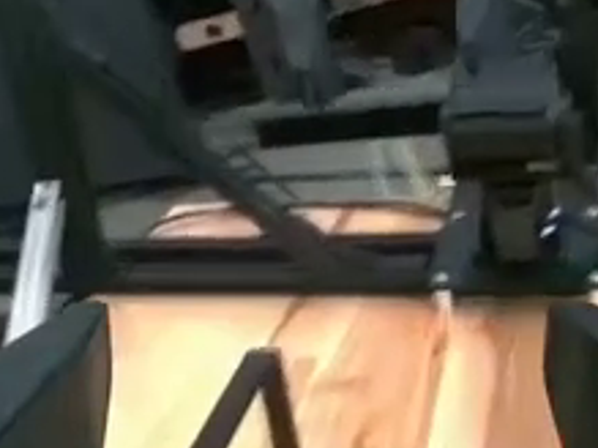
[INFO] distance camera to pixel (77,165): 28.9 in
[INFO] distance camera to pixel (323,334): 26.2 in
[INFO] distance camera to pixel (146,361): 26.5 in
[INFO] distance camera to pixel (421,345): 25.0 in
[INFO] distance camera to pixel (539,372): 23.0 in
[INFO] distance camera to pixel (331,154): 39.6 in
